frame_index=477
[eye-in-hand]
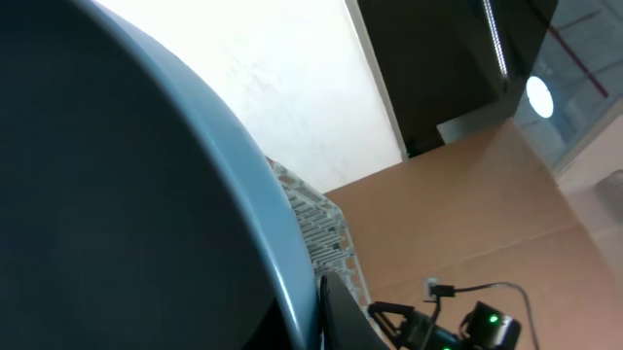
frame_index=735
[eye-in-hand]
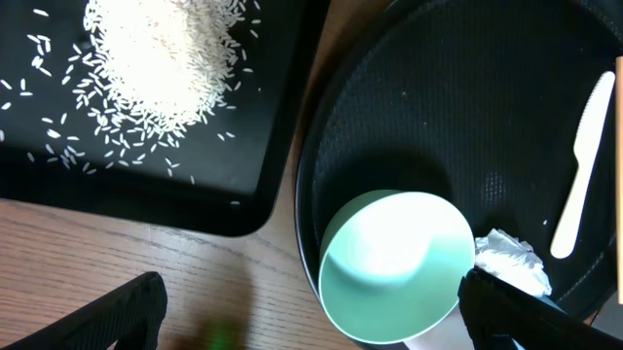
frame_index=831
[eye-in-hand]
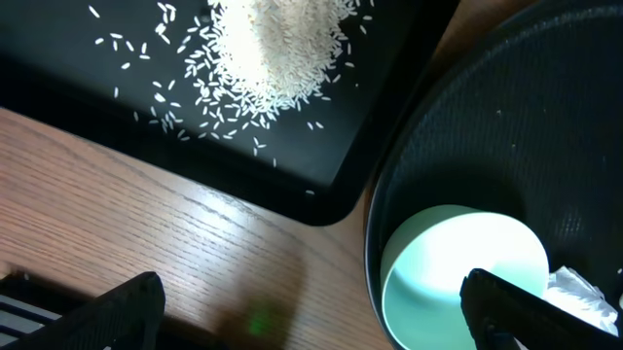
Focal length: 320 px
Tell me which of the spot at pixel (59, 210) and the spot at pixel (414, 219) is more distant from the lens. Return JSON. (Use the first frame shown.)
{"value": "spot at pixel (414, 219)"}
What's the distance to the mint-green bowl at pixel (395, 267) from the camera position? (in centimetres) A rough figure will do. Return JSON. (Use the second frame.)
{"value_cm": 28}
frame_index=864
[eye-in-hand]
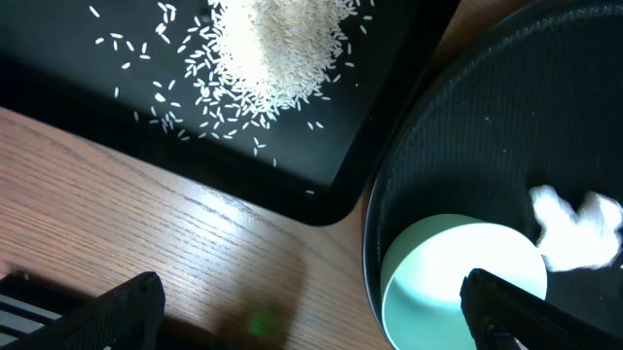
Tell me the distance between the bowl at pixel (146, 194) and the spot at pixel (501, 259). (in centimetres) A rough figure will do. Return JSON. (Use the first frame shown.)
{"value_cm": 113}
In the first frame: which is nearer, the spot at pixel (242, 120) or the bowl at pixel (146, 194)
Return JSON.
{"value": "bowl at pixel (146, 194)"}
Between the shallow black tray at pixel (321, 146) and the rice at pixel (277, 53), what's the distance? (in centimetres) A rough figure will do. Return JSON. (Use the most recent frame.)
{"value_cm": 7}
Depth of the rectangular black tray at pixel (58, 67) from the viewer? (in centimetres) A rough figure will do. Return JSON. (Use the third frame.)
{"value_cm": 21}
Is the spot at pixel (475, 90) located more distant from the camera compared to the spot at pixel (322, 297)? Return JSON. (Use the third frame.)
{"value": false}
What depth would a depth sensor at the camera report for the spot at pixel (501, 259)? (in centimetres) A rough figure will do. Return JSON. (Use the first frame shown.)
{"value_cm": 100}
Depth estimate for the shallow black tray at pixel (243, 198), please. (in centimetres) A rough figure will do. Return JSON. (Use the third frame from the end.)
{"value_cm": 24}
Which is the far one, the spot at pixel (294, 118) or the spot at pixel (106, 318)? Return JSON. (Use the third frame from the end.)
{"value": "spot at pixel (294, 118)"}
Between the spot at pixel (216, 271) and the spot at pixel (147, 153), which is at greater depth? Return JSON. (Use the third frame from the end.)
{"value": "spot at pixel (216, 271)"}
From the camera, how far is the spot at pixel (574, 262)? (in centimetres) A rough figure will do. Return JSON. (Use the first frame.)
{"value_cm": 93}
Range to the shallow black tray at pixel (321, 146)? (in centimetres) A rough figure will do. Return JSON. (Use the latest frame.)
{"value_cm": 23}
